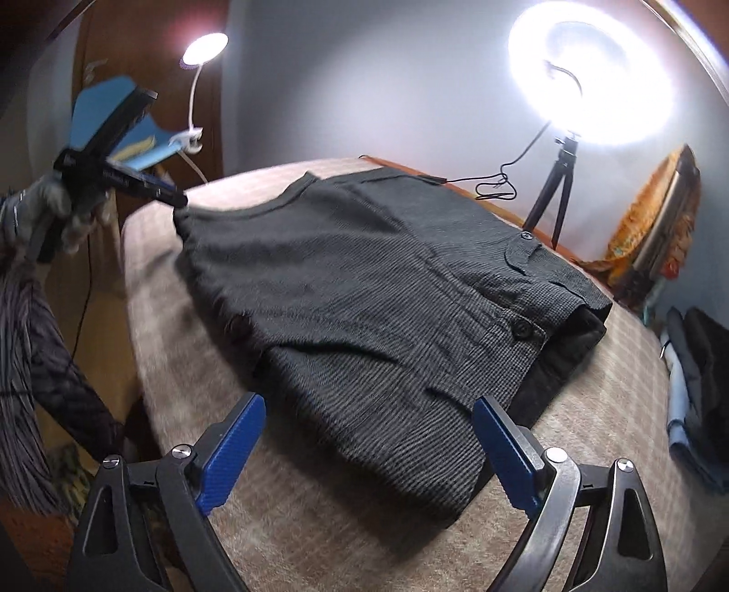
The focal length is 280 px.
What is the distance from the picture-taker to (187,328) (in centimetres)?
21.2

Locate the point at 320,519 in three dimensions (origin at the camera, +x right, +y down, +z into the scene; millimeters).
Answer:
(-25, 116, 128)

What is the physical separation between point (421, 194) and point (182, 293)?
336 millimetres

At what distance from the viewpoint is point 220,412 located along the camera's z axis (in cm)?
16.6

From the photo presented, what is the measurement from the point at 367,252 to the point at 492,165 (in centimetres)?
40.9

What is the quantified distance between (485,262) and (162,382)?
1.087ft

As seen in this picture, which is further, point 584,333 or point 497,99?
point 497,99

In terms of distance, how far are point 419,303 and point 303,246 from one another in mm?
136

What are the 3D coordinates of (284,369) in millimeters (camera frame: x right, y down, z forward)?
(-50, 34, 168)

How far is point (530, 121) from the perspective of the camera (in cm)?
36.3

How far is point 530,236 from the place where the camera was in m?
0.350

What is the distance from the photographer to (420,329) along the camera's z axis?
0.721 ft

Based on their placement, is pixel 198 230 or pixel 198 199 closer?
pixel 198 230

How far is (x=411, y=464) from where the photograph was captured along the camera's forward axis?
0.430ft

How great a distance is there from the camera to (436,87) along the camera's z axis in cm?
45.1

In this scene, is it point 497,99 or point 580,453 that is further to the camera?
point 497,99

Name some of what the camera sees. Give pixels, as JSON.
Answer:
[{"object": "small lamp", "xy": [205, 49]}]

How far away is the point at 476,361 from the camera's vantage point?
0.203m
